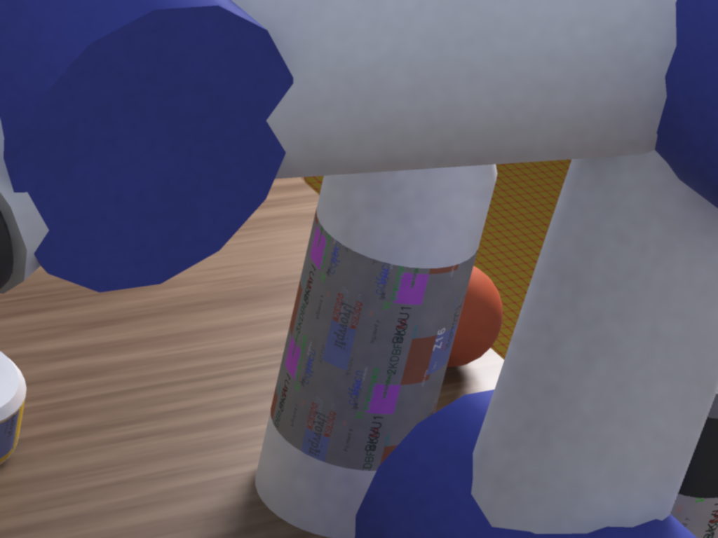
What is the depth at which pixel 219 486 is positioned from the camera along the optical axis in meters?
1.207

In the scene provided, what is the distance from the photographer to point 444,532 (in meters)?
0.996

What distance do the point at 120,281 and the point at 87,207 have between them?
36 millimetres

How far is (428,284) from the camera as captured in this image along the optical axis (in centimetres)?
112.7

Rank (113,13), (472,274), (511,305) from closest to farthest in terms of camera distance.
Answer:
(113,13)
(472,274)
(511,305)

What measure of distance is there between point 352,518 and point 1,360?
0.183 metres

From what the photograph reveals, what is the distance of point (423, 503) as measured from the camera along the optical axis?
3.305 ft

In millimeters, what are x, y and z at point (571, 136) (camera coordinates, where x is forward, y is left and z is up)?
(881, -74, 46)

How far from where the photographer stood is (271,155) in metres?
0.850

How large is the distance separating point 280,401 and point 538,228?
7.478ft

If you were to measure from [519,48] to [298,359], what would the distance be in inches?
13.28

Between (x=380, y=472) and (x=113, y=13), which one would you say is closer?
(x=113, y=13)

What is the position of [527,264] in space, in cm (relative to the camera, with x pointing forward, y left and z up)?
(334.3, -22.3, 0.6)

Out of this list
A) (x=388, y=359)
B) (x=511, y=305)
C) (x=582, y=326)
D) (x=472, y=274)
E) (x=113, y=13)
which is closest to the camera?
(x=113, y=13)

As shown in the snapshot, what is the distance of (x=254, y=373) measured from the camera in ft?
4.275

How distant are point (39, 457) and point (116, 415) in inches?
2.29

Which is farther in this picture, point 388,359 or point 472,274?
point 472,274

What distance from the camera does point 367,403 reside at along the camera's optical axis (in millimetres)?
1153

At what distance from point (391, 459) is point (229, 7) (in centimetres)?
27.0

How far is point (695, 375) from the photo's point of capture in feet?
3.107

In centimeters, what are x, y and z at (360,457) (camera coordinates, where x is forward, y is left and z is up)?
(116.8, 0.0, -8.7)

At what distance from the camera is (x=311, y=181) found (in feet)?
11.222
